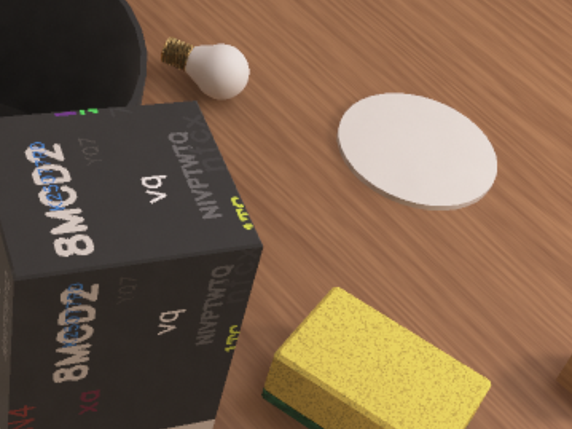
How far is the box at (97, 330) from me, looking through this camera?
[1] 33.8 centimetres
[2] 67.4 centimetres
1

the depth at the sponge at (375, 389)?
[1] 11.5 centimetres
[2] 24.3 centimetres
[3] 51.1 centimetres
3

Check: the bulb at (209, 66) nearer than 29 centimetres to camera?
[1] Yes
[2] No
2

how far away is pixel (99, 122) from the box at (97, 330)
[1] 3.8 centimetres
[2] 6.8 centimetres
2

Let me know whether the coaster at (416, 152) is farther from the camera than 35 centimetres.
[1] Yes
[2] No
1

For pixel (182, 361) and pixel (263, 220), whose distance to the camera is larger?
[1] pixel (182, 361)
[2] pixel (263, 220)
2

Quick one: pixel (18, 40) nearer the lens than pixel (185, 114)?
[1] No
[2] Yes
1

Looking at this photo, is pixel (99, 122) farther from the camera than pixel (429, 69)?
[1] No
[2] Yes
1

